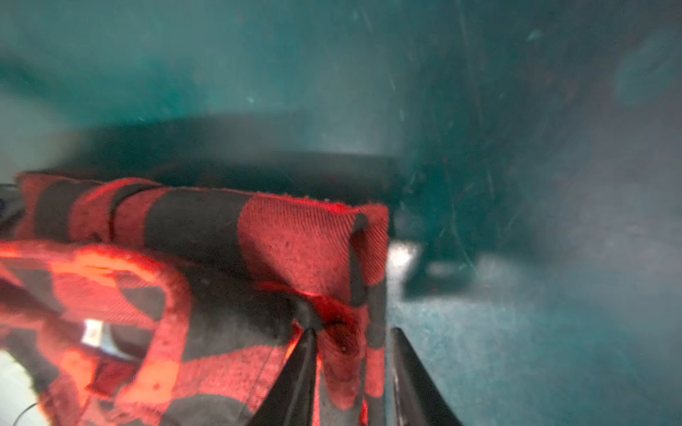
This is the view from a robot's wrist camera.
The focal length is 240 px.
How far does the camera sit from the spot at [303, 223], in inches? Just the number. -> 3
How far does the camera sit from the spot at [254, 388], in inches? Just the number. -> 3
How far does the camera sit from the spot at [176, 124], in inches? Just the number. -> 4
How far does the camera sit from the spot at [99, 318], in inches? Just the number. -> 4
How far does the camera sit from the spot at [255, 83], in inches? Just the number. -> 3
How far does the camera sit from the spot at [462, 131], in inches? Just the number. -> 3
